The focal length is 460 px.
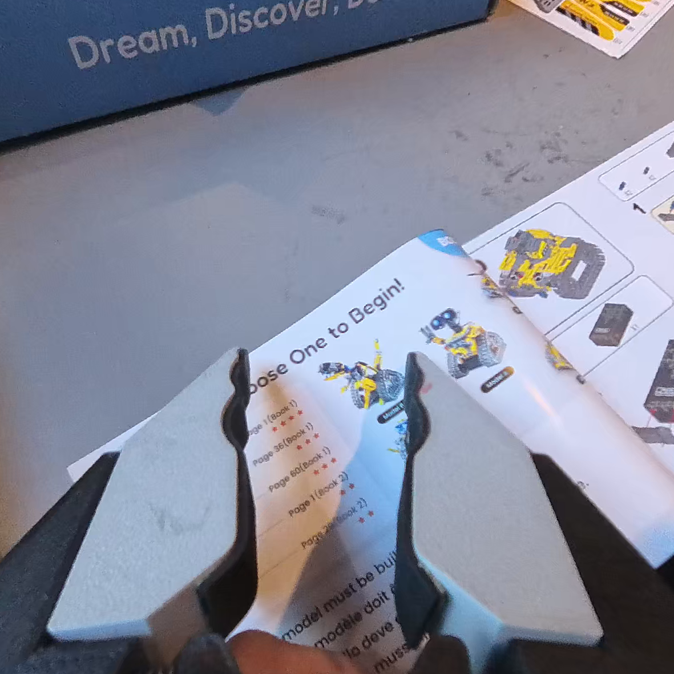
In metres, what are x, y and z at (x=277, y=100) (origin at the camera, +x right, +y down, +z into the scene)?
(-0.030, -0.115, 0.250)

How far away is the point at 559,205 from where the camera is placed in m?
0.232

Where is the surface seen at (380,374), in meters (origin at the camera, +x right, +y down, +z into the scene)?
(0.017, 0.016, 0.174)

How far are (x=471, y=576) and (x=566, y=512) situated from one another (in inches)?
0.92

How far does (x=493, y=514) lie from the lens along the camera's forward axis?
76 mm

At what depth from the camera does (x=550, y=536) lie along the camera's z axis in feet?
0.236

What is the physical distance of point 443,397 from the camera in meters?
0.108

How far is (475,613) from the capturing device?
0.060 meters

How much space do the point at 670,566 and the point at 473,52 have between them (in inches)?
12.47

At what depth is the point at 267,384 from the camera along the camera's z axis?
0.170 meters

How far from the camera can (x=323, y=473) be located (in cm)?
15.3

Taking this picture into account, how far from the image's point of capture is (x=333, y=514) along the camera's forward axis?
0.482 ft

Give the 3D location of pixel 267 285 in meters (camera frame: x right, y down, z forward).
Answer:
(-0.028, -0.019, 0.193)

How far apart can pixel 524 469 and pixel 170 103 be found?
23.7cm

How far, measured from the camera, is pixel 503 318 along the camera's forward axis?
0.174 metres
